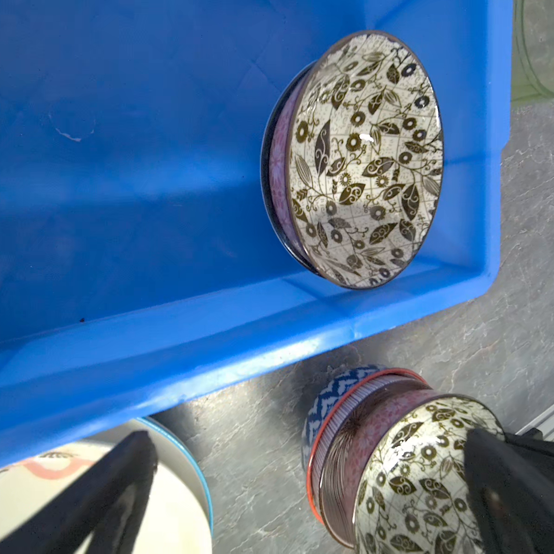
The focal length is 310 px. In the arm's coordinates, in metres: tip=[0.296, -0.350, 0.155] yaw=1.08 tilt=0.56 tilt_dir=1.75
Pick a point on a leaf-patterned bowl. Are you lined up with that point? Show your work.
Leaf-patterned bowl: pixel (356, 147)
Where the gripper would land: (211, 326)
Offset right in the picture ≈ 0.092 m
Offset up in the picture ≈ 0.113 m
Picture right, in the arm's axes = (cos(yaw), sin(yaw)) = (cos(1.08), sin(1.08)) = (0.471, 0.882)
Picture up, in the arm's axes = (-sin(yaw), cos(yaw)) = (-0.882, 0.471)
Move = offset right × picture right + offset up × picture up = 0.092 × (0.471, 0.882) + 0.113 × (-0.882, 0.471) = (-0.056, 0.134) m
Target = tip + move = (0.296, -0.350) + (-0.056, 0.134) = (0.240, -0.216) m
Length of the move = √((-0.056)² + 0.134²) = 0.145 m
Lined up (within 0.02 m)? 0.145 ≥ 0.02, so no
